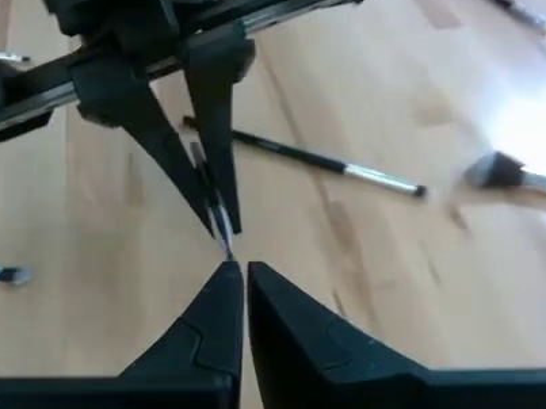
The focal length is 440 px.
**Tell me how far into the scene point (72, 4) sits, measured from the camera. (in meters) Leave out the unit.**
0.154

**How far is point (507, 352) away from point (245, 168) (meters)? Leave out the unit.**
0.161

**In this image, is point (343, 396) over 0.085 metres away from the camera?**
no

